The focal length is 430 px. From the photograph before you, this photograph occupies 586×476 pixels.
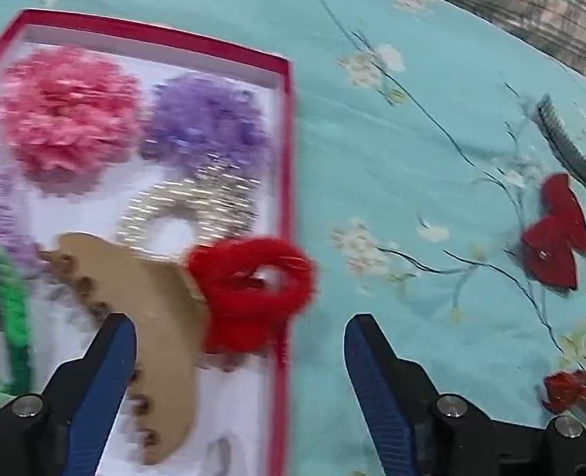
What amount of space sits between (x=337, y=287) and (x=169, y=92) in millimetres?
158

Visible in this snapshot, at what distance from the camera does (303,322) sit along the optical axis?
23.9 cm

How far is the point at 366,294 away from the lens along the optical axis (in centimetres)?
26.4

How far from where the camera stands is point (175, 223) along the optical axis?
23.6cm

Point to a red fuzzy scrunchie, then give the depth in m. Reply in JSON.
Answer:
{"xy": [253, 285], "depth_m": 0.207}

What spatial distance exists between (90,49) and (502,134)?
0.384 meters

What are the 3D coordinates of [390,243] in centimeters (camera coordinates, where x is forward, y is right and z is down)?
(29.4, 6.8, 0.4)

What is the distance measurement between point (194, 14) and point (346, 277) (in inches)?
9.46

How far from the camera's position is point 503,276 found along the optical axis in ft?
1.020

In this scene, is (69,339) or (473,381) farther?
(473,381)

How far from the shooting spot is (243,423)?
20.1 centimetres

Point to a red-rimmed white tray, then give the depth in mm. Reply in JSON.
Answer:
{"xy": [286, 147], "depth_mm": 264}

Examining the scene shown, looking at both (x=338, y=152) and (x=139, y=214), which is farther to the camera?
(x=338, y=152)

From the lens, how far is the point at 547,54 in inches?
21.46

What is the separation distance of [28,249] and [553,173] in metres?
0.454

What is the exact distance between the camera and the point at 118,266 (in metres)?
0.187

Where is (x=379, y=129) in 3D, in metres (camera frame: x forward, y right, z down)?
(0.348, 0.075, -0.090)

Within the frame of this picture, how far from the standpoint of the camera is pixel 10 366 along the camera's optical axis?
157 millimetres

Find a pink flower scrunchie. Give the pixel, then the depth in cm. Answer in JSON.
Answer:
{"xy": [67, 119], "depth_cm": 20.6}

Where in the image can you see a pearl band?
[184,209]

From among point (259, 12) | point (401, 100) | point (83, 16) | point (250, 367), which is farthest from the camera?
point (401, 100)
